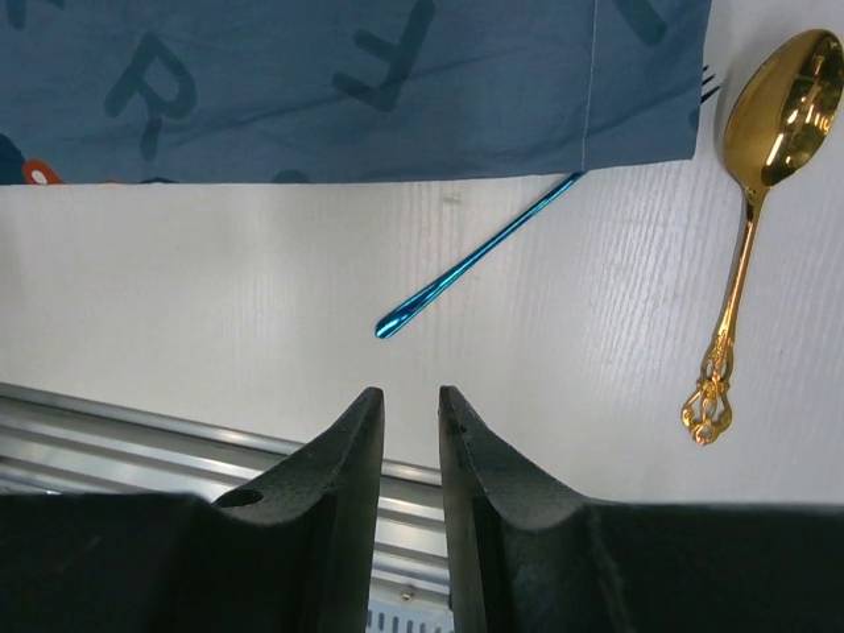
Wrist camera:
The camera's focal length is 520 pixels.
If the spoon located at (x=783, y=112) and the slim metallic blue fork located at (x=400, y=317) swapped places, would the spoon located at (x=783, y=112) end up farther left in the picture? yes
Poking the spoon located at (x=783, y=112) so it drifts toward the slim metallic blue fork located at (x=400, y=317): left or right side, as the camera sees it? right
